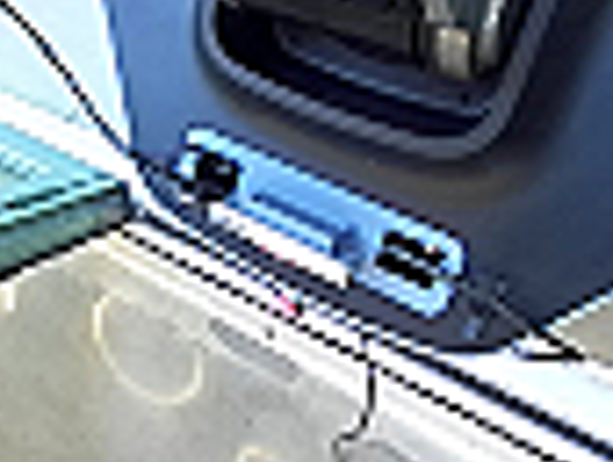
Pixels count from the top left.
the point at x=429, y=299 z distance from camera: 40.6 centimeters.
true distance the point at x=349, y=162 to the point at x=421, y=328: 11.5 centimeters.
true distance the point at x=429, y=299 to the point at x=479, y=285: 3.2 centimeters.
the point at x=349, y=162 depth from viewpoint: 42.2 centimeters.
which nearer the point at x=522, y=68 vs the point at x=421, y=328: The point at x=522, y=68.
